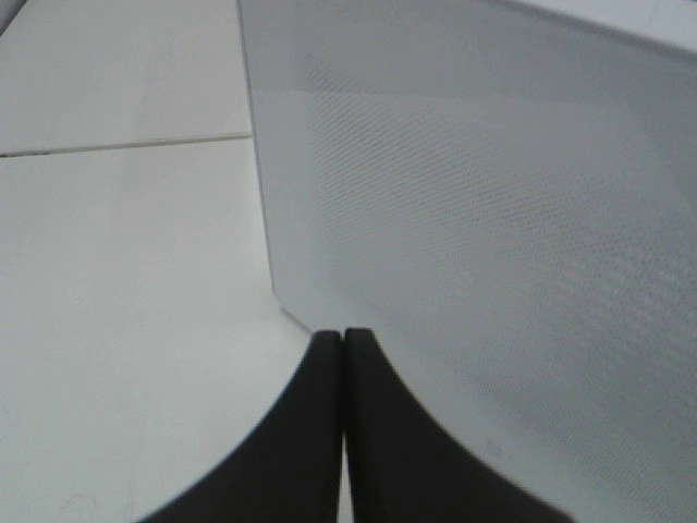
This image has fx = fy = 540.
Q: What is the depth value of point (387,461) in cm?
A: Around 7 cm.
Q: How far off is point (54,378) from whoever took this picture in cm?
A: Around 36 cm.
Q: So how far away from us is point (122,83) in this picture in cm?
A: Around 65 cm.
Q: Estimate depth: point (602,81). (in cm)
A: Around 15 cm.
